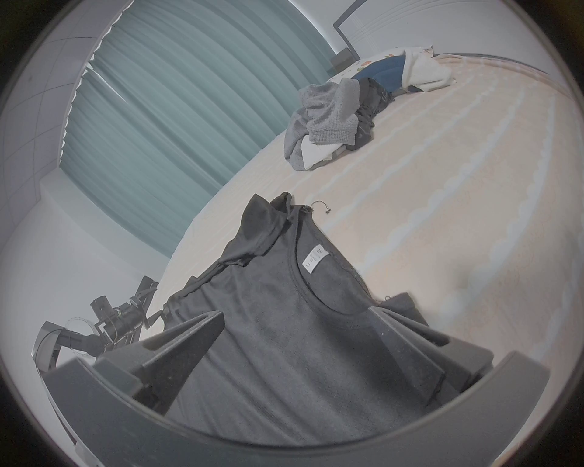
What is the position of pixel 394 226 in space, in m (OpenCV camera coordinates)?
(0.100, -0.007, 0.136)

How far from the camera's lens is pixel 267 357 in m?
0.135

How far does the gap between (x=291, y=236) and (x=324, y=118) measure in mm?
220

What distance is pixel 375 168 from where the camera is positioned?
20.0 centimetres

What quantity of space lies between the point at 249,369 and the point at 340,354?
108mm

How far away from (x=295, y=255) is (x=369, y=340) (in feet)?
0.418

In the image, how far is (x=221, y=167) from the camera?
4.752 feet

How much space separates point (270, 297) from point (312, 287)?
0.059 meters

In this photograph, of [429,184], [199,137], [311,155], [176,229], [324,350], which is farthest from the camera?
[176,229]

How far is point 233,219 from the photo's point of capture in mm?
467

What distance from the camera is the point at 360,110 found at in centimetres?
27.4

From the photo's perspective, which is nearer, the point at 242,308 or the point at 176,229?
the point at 242,308

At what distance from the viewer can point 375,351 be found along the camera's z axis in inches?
3.42

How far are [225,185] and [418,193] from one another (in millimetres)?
1287

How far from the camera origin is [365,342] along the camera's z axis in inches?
3.75

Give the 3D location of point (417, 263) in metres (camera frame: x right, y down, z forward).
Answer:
(0.102, 0.024, 0.105)

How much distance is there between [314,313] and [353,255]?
0.221 feet

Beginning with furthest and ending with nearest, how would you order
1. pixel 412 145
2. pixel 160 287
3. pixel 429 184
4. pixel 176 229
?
pixel 176 229 > pixel 160 287 > pixel 412 145 > pixel 429 184

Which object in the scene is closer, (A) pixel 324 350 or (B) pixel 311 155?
(A) pixel 324 350

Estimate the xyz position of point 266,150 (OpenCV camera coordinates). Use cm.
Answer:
(-15.9, -53.4, 93.2)

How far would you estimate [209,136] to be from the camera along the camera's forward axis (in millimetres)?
1235

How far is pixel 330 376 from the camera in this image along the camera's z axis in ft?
0.306

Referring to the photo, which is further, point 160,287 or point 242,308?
point 160,287
